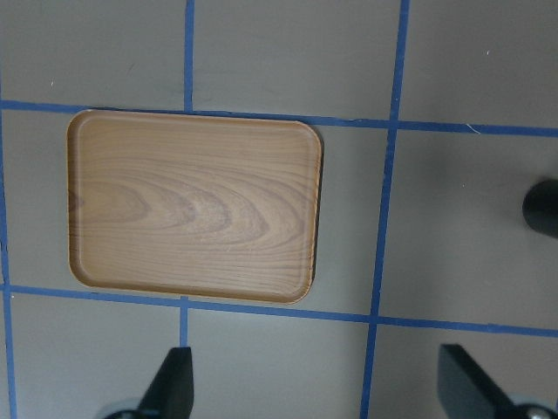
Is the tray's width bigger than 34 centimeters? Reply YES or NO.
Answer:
NO
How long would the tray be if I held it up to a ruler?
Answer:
31.5 centimeters
